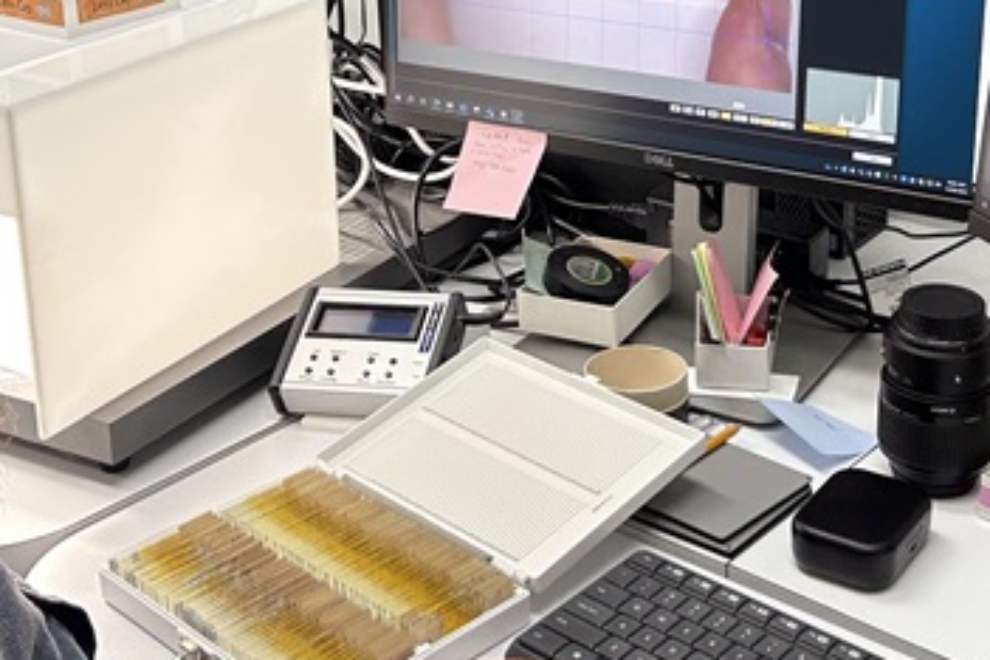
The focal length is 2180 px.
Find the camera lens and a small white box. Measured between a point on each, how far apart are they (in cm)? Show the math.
Camera lens: at (940, 390), depth ≈ 121.9 cm
Small white box: at (466, 492), depth ≈ 120.4 cm
Difference across the image ≈ 27.0 cm
Depth difference = 121.9 - 120.4 = 1.5 cm
Distance = √(difference across the image² + depth difference²) = √(27.0² + 1.5²) = 27.0 cm
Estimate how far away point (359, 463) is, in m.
1.232
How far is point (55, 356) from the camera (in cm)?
127.1
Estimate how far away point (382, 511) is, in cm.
119.5
